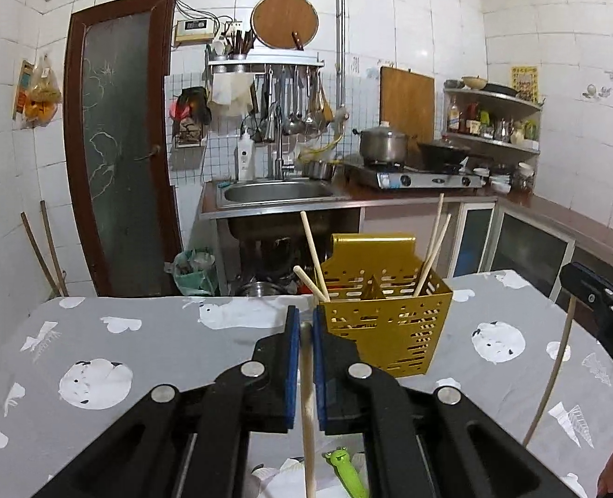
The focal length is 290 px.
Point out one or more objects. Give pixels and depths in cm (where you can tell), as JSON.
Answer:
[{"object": "wooden chopstick", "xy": [308, 450]}, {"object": "yellow perforated utensil holder", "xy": [386, 319], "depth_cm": 28.6}, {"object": "grey printed tablecloth", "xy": [128, 361], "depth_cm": 32.4}, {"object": "green frog-headed utensil", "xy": [348, 473], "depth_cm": 20.8}]

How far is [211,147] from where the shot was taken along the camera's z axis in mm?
1364

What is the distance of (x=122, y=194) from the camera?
133.0 centimetres

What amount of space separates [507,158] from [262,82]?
1767 mm

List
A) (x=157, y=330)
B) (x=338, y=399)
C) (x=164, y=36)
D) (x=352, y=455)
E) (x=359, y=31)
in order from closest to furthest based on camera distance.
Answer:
1. (x=338, y=399)
2. (x=352, y=455)
3. (x=157, y=330)
4. (x=164, y=36)
5. (x=359, y=31)

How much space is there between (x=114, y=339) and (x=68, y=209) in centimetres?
144.1

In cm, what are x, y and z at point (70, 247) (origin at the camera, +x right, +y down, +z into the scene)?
(-143.9, -0.2, 130.8)

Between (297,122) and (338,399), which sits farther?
(297,122)

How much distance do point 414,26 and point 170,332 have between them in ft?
6.829

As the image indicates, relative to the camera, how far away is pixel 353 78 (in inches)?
56.00

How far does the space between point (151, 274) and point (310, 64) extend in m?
1.496

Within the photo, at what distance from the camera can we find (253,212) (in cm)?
96.7

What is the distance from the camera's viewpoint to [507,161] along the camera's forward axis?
1.668m

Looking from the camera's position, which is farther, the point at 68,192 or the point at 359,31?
the point at 359,31

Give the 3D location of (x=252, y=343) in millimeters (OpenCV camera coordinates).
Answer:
(-76, 133, 384)

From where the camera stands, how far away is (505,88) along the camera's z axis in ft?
4.312

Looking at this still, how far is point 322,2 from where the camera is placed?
1178 millimetres

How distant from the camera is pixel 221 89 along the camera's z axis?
3.657 ft
